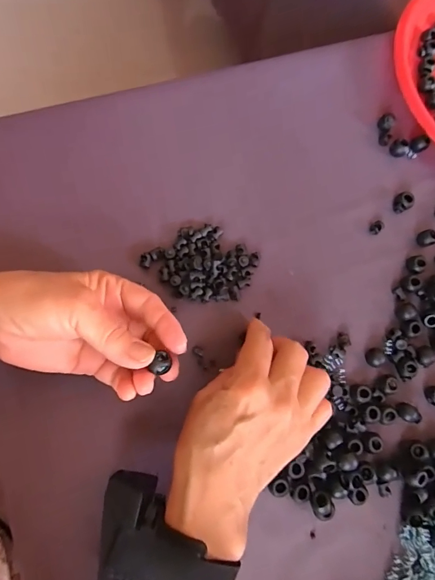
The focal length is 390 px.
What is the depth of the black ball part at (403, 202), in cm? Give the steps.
Edges: (401, 192), (401, 213)
Physical size: about 1.9 cm
Size in pixels = 213 - 192 = 21 px
Distance = focal length * physical size / size in pixels = 390 * 1.9 / 21 = 35.3 cm
